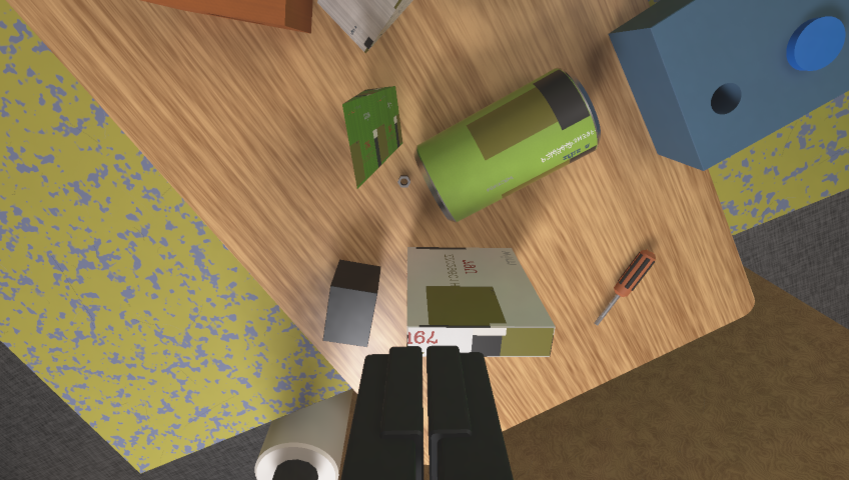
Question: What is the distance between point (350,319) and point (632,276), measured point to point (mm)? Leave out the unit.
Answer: 255

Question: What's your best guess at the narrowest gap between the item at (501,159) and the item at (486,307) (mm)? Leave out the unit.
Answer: 38

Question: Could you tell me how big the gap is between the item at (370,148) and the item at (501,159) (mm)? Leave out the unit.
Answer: 13

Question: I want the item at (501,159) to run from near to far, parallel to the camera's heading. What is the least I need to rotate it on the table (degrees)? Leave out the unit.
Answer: 66

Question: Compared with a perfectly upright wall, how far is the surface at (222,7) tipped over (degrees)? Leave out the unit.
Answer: 89

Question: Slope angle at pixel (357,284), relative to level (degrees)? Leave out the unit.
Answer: 90

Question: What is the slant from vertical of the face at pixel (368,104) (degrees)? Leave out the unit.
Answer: 10

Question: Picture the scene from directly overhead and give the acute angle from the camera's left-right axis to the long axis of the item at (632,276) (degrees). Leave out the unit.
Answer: 63

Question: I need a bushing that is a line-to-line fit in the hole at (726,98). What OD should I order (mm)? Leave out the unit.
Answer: 20

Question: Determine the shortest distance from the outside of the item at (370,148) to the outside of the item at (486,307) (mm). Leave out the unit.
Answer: 92

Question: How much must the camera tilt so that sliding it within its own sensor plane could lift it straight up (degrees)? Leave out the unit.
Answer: 67

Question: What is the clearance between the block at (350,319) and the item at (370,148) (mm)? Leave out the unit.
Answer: 106

